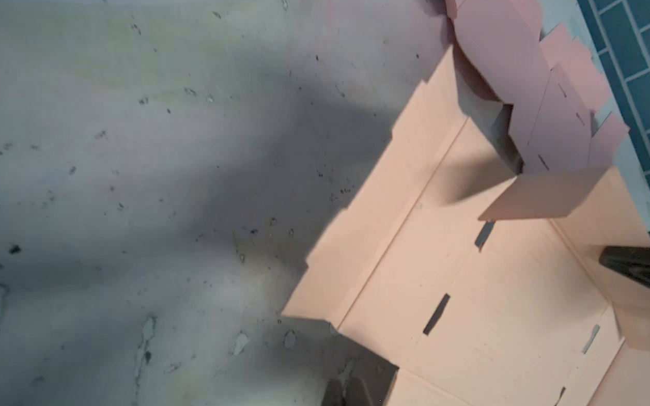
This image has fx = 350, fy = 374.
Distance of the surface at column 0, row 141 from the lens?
131 millimetres
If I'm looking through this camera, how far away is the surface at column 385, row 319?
146 millimetres
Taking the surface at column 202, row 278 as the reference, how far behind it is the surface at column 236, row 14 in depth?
41 millimetres
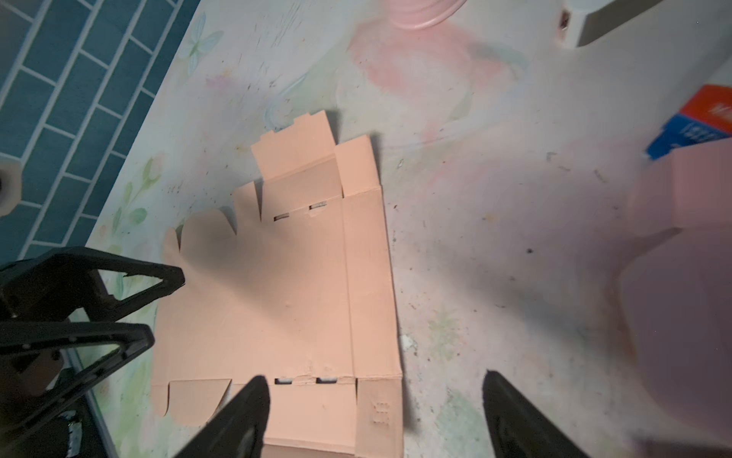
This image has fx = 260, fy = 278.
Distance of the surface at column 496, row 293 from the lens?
176 millimetres
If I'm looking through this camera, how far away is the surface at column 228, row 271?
290 millimetres
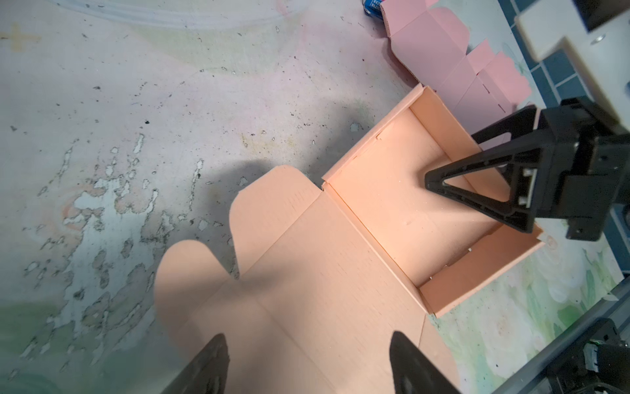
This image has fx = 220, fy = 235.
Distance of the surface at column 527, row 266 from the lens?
323 millimetres
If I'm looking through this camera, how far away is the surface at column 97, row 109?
171 millimetres
